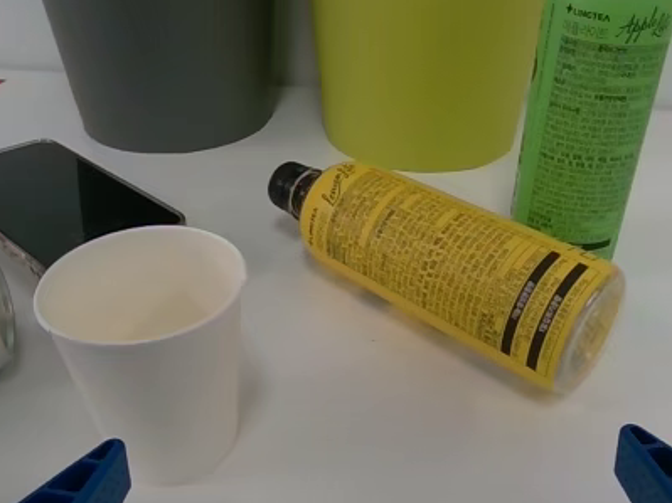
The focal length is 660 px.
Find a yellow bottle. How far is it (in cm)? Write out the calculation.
Position in the image: (452, 268)
Edge pixels: (413, 318), (462, 202)
Apparent span = √((462 − 413)² + (318 − 202)²) = 126 px
Physical span ≈ 6.2 cm
Distance = focal length × physical span ÷ apparent span = 660 × 6.2 ÷ 126 = 32.5 cm
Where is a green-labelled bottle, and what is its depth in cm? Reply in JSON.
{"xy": [598, 90], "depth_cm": 31.5}
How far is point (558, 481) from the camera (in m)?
0.27
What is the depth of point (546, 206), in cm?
35.9
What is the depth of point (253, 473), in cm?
26.5
